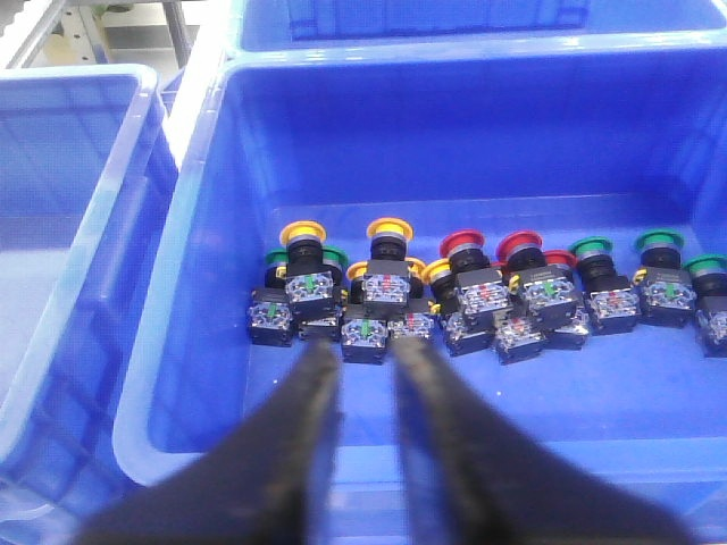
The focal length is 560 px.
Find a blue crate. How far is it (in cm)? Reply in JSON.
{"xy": [89, 176], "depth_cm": 51.6}
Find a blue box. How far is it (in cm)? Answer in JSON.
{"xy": [594, 135], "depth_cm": 48.9}
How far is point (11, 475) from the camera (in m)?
0.261
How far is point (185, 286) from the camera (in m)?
0.317
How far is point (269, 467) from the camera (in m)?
0.079
